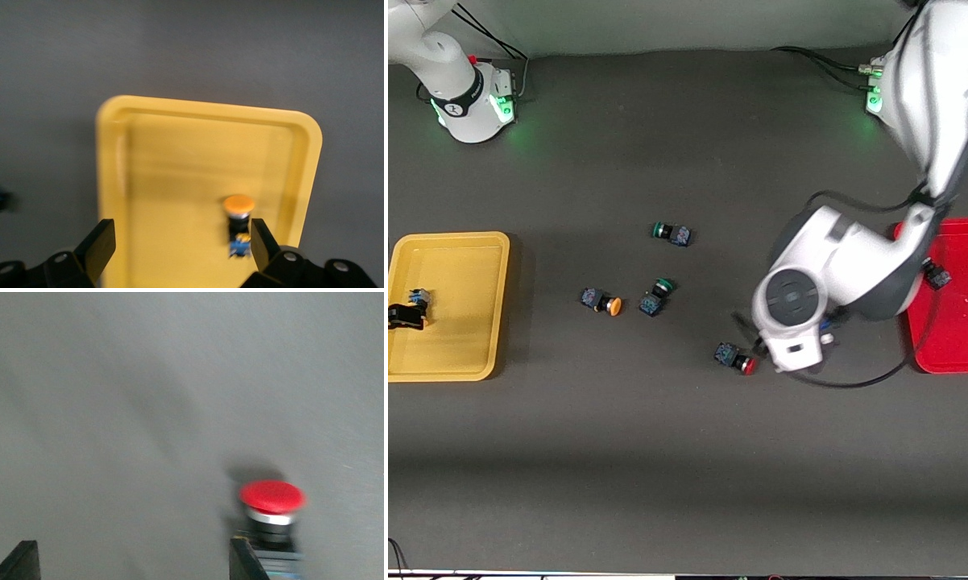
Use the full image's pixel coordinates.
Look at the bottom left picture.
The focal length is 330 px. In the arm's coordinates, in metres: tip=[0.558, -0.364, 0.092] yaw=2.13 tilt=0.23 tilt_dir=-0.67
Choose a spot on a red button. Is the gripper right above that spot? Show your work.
Red button: pixel (270, 502)
Where the gripper would land: (168, 498)
Error right in the image ~ 0.073 m
Error up in the image ~ 0.007 m
Image right, in the arm's axes = (cos(yaw), sin(yaw)) = (cos(2.13), sin(2.13)) = (-0.531, 0.848)
Image up, in the arm's axes = (-sin(yaw), cos(yaw)) = (-0.848, -0.531)
Move = error right * image right + error up * image up = 0.073 * (-0.531, 0.848) + 0.007 * (-0.848, -0.531) = (-0.045, 0.058) m
New position = tip + move = (0.558, -0.364) + (-0.045, 0.058) = (0.513, -0.306) m
Length of the move = sqrt((-0.045)**2 + 0.058**2) = 0.073 m
Lined up (within 0.02 m)? 0.073 >= 0.02, so no
